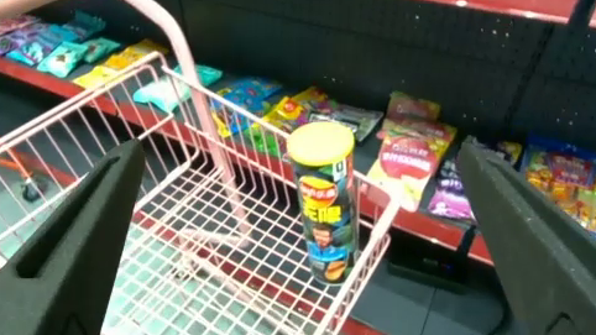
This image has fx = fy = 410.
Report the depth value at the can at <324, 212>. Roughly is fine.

It's about 43 centimeters away.

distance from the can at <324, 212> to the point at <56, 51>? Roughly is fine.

I'd say 106 centimeters.

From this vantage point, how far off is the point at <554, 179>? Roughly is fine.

I'd estimate 76 centimeters.

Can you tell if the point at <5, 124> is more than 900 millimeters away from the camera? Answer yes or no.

yes

